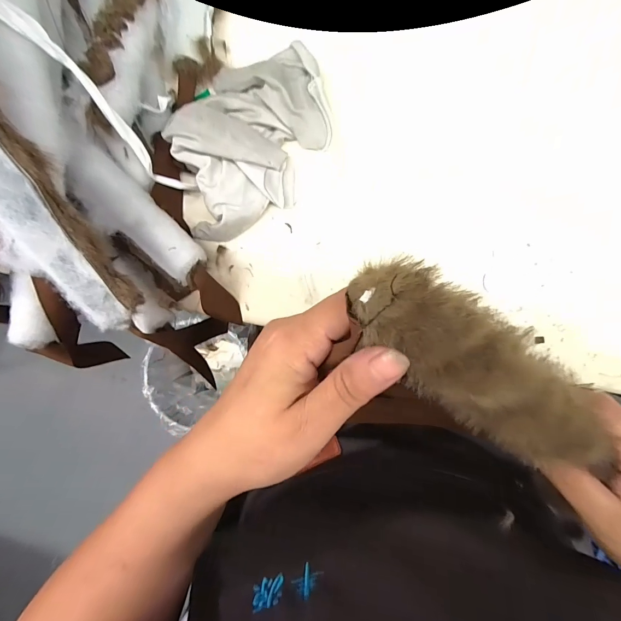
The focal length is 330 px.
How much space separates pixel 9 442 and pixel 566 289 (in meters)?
2.140

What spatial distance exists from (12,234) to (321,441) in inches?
8.33

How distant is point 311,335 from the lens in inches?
6.17

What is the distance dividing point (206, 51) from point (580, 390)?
1.165 feet

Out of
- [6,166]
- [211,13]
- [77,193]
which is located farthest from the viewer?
[211,13]

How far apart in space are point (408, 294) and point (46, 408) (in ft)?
6.569

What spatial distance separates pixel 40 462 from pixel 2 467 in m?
0.137

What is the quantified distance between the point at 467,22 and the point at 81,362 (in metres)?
0.607

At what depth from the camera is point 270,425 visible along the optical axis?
14.7 centimetres

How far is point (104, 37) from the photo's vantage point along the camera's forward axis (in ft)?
0.723

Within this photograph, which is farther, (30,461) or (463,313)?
(30,461)

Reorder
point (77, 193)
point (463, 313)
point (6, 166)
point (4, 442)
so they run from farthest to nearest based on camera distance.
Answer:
point (4, 442) → point (77, 193) → point (6, 166) → point (463, 313)

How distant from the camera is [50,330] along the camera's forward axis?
24.6 centimetres

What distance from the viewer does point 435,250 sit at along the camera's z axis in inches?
10.86

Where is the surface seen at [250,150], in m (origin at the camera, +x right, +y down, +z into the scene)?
(-0.046, -0.123, 0.253)

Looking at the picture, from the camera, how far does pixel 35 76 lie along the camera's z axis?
0.197 metres

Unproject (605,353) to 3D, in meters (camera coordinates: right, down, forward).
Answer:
(0.225, 0.033, 0.252)

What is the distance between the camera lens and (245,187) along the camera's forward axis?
0.265 metres

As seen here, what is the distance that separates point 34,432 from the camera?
1.591m

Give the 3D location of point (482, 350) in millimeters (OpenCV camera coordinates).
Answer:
(74, 17, 142)

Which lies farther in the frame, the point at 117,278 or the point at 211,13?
the point at 211,13

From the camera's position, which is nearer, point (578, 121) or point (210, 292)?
point (210, 292)

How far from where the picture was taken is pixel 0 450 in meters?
1.511
